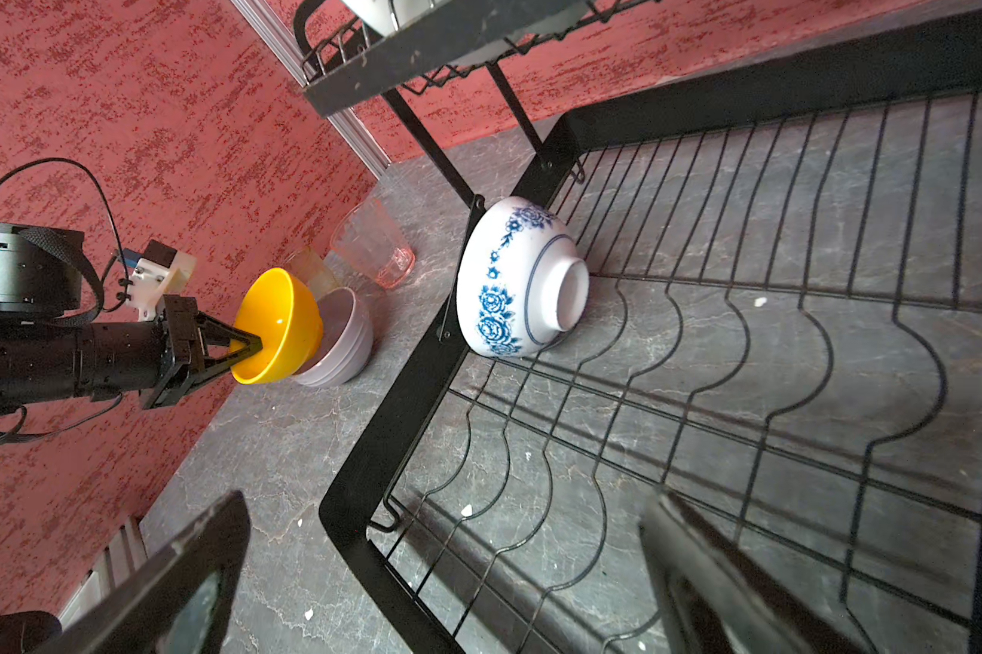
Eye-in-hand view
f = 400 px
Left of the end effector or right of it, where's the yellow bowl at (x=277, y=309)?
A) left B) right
A

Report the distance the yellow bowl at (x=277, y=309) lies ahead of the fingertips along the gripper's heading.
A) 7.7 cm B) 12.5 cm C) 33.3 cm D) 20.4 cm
C

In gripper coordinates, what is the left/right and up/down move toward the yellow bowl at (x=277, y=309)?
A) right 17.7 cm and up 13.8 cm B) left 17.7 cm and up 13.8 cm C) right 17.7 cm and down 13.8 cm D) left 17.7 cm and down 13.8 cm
D

